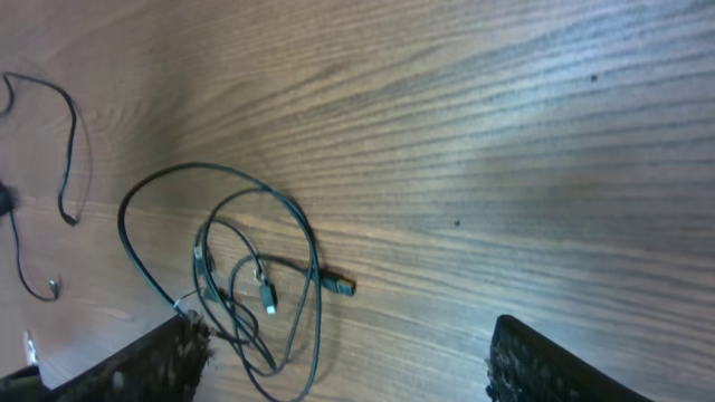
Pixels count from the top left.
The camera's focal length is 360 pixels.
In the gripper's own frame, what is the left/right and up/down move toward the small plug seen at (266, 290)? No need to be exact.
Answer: 8 cm to the left and 15 cm down
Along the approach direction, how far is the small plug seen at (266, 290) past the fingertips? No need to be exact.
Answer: About 20 cm
